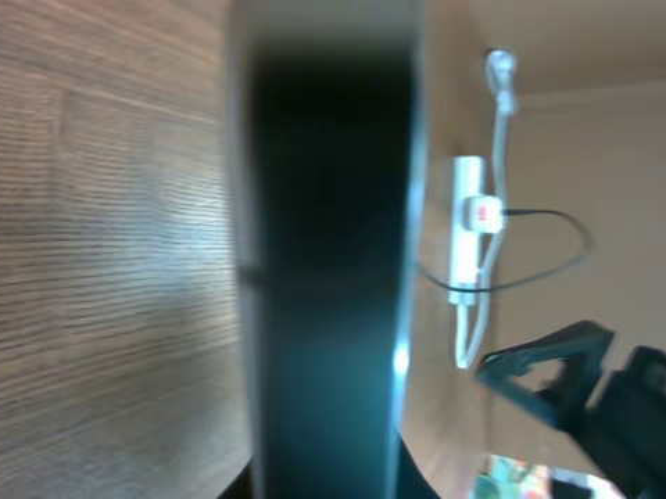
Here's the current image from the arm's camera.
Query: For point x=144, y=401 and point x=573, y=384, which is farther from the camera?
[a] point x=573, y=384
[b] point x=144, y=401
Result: a
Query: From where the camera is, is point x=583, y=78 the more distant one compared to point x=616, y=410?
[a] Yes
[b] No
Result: a
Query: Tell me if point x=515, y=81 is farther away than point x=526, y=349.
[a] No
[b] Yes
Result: b
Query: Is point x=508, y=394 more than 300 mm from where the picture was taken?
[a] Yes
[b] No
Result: b
